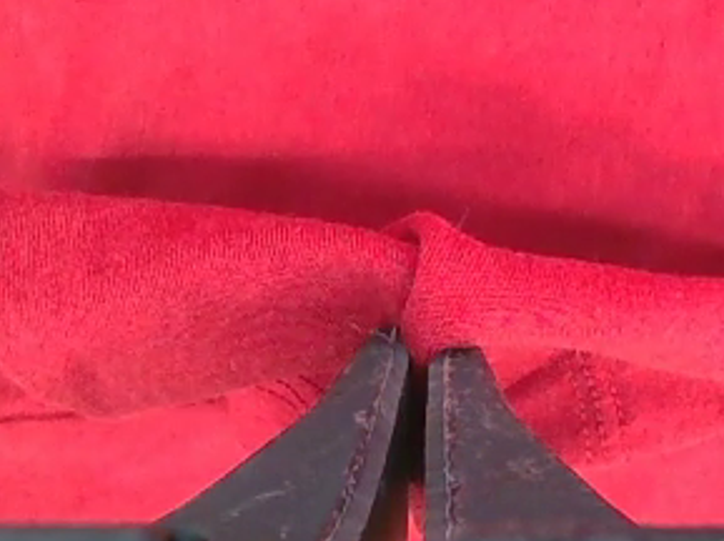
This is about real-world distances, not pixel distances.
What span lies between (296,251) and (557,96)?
0.078 m

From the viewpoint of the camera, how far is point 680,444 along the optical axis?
220 mm

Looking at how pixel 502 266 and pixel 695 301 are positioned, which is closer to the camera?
pixel 502 266

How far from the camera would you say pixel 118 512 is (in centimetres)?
23.9

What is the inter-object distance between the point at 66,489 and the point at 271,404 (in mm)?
56

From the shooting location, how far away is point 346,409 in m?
0.109

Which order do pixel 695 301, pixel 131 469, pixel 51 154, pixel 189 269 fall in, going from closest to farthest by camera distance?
1. pixel 189 269
2. pixel 695 301
3. pixel 51 154
4. pixel 131 469

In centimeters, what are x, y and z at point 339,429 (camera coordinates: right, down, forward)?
(-0.2, 1.6, 10.3)

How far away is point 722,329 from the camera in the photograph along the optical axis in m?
0.192

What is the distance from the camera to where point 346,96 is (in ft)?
0.676

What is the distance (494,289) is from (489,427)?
2.24 inches

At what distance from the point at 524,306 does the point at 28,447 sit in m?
0.127

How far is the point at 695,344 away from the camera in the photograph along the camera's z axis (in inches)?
7.49

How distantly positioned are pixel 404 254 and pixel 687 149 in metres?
0.087

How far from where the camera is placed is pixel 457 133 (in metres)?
0.208

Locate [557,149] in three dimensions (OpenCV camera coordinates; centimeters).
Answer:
(4.3, -2.6, 20.9)

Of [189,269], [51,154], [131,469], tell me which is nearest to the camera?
[189,269]

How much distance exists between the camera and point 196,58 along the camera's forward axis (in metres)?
0.204

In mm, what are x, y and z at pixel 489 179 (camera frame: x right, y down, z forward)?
(28, -20, 211)

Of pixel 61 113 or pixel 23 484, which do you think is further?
pixel 23 484

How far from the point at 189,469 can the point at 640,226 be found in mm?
118

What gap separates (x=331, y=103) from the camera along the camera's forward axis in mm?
206

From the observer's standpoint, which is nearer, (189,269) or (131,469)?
(189,269)
